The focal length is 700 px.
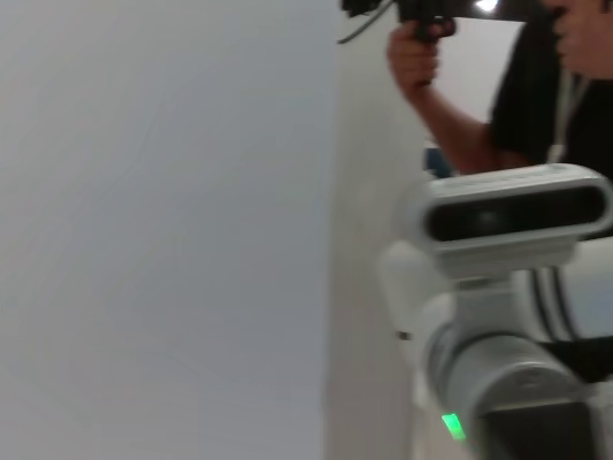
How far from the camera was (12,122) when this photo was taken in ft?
2.167

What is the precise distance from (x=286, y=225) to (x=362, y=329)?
27.88 inches

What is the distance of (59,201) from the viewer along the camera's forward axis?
2.189 ft

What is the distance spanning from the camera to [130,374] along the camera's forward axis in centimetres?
68.2

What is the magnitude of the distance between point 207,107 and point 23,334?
278mm

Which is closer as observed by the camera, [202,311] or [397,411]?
[202,311]

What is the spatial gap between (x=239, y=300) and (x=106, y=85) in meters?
0.242

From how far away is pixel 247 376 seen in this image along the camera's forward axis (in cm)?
69.1

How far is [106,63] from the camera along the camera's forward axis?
66.3cm

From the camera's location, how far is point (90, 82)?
66.3 cm

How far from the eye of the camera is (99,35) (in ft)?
2.169

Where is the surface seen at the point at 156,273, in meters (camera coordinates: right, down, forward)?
(-0.144, 0.042, 0.677)

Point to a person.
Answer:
(599,91)

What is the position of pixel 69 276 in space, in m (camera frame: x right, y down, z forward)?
(-0.226, 0.044, 0.672)

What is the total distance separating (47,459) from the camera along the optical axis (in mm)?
681

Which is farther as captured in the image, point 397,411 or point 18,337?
point 397,411

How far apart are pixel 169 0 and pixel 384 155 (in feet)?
2.648
